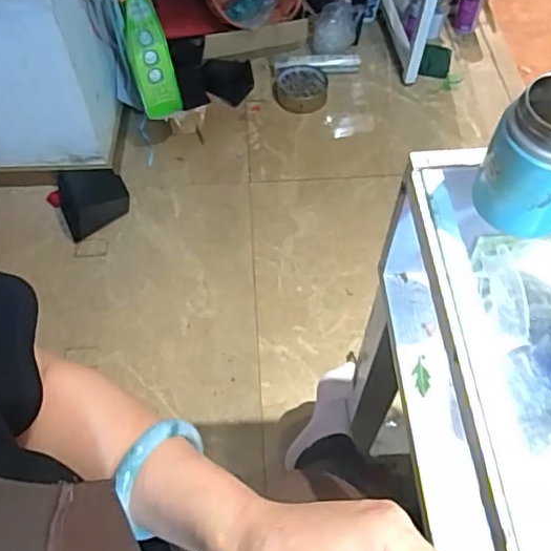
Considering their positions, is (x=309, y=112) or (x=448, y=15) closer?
(x=309, y=112)

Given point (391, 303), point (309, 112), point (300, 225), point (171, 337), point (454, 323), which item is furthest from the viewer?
point (309, 112)

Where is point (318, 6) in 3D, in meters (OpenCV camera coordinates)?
(0.123, -0.770, 1.628)

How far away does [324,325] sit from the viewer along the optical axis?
4.104ft

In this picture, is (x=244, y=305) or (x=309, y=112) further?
(x=309, y=112)

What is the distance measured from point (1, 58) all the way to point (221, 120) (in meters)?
0.592

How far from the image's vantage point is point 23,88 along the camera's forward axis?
3.753 ft

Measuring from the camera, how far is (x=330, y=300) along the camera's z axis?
1.272 m

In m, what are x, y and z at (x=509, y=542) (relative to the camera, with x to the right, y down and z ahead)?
(0.129, 0.147, 0.342)

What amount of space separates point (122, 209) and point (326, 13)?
79.3cm

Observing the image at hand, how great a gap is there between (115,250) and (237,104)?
543 millimetres

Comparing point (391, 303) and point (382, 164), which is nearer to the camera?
point (391, 303)

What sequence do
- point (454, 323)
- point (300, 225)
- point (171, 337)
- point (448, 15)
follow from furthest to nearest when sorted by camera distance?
point (448, 15) > point (300, 225) > point (171, 337) > point (454, 323)

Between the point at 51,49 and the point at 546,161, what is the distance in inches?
39.35

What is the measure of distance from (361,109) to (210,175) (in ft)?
1.487

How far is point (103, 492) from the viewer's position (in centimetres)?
28.0

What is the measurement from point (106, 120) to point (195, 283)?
0.465m

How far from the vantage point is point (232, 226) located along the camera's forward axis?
1.360 m

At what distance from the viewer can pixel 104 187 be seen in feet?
4.410

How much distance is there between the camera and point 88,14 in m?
1.218

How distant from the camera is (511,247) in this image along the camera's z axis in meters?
0.554

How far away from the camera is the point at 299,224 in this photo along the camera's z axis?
1.366 meters

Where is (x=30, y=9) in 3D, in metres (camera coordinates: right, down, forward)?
(-0.438, -0.475, 1.000)
